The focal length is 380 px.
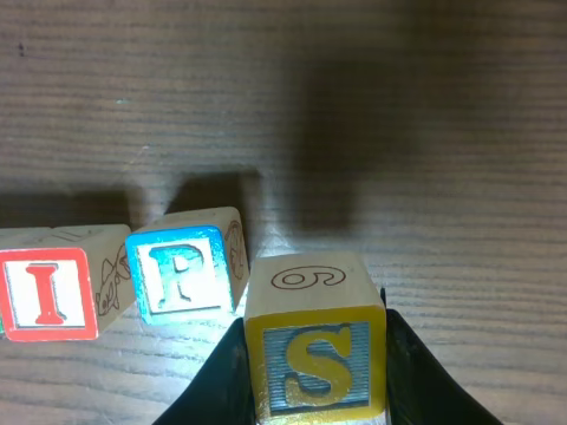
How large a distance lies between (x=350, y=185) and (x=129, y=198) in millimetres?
82

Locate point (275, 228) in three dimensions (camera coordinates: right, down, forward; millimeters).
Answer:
(-3, 6, 144)

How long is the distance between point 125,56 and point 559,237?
0.170 m

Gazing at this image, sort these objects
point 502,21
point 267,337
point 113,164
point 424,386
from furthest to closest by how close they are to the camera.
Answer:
1. point 113,164
2. point 502,21
3. point 267,337
4. point 424,386

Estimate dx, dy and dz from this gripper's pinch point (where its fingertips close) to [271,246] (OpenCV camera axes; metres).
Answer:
(-0.010, -0.022, 0.051)

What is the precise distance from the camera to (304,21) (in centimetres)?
12.9

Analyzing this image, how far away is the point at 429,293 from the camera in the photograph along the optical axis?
14.4cm

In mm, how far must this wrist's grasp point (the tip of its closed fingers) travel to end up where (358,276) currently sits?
22

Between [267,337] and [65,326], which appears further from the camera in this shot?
[65,326]

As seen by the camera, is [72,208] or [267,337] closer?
[267,337]

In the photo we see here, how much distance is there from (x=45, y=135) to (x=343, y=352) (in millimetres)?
131

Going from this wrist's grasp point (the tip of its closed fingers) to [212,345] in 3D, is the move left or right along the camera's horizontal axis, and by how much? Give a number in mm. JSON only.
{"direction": "left", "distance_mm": 34}

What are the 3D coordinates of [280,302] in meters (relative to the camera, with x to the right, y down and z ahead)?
(0.000, 0.020, 0.086)

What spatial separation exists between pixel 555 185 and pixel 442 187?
4.1 centimetres

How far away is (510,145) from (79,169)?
0.157m

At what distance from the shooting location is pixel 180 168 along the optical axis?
0.467 ft

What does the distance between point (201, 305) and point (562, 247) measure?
0.432 feet

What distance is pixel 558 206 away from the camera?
0.134 m

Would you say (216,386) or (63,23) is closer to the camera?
(216,386)

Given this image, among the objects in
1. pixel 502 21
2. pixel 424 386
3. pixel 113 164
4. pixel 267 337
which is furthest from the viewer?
pixel 113 164

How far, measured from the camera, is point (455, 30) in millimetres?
125

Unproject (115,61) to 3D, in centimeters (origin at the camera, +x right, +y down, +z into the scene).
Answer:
(-5.8, -5.3, 13.7)

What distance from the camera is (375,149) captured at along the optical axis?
0.444ft

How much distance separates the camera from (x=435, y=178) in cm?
13.5

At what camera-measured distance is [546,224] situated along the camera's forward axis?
0.135 metres

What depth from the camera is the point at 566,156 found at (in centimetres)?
13.0

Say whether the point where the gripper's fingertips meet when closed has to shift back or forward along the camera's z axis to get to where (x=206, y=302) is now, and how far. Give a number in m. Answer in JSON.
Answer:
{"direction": "forward", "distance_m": 0.025}
